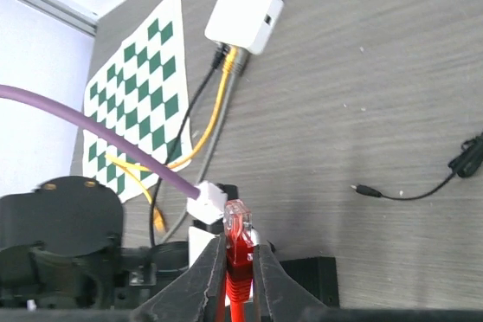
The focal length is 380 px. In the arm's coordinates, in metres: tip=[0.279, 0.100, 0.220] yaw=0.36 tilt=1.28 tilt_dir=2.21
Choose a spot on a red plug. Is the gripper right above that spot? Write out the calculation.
Red plug: at (237, 229)
Where the gripper would land: (420, 283)
Offset right in the picture ~ 0.008 m (measured in the arm's xy plane; from this camera angle, the point appears left of the landing spot)
Offset up in the picture ~ 0.004 m
Picture right, in the arm's axes = (cos(yaw), sin(yaw)) = (cos(0.36), sin(0.36)) = (0.936, 0.352)
Picture up, in the arm's axes = (-sin(yaw), cos(yaw)) = (-0.352, 0.936)
Move = offset right * picture right + offset up * picture up = 0.008 * (0.936, 0.352) + 0.004 * (-0.352, 0.936) = (0.006, 0.007) m
New position = tip + move = (0.279, 0.100) + (0.006, 0.007) = (0.285, 0.107) m
Length of the move = sqrt(0.006**2 + 0.007**2) = 0.009 m
Lined up (within 0.02 m)? 0.009 < 0.02, so yes
